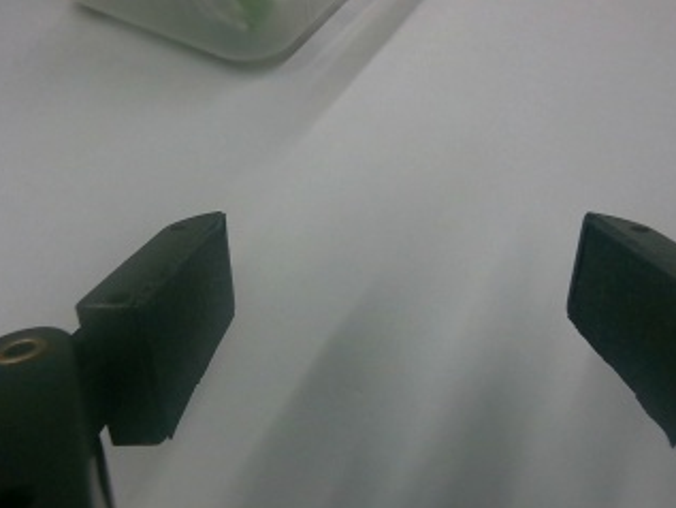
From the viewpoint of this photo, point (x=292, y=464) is 4 inches away.
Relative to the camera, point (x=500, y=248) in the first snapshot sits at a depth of 5 inches.
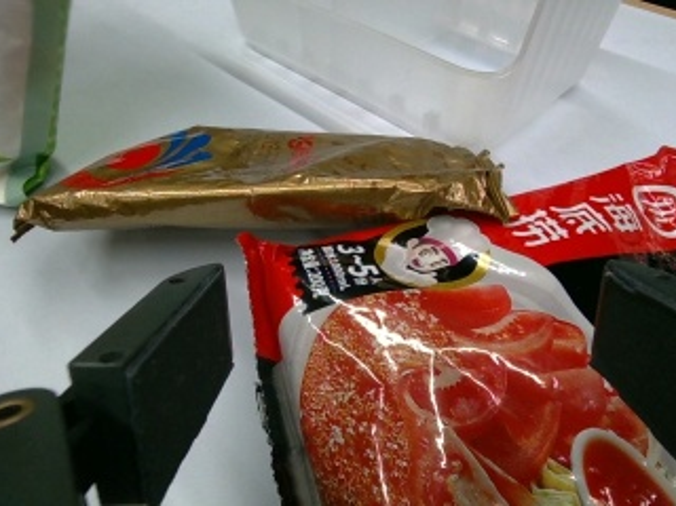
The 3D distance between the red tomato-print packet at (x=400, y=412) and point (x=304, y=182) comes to 3 inches.
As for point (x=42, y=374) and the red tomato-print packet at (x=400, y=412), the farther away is point (x=42, y=374).
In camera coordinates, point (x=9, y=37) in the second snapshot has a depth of 8 inches.
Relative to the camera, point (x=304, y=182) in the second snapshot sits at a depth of 7 inches.
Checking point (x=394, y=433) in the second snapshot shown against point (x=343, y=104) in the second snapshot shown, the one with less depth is point (x=394, y=433) in the second snapshot shown.
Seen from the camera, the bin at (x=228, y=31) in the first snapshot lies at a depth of 7 inches.
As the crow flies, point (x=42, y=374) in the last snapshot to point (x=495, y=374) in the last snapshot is 6 inches.
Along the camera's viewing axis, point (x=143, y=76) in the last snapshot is 13 inches out.
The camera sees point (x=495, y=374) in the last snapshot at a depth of 5 inches.
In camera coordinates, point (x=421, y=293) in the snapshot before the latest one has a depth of 5 inches.
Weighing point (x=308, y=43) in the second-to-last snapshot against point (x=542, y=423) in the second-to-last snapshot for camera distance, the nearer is point (x=542, y=423) in the second-to-last snapshot.
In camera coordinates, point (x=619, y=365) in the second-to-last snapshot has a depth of 3 inches.
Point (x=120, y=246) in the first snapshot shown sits 6 inches from the camera.
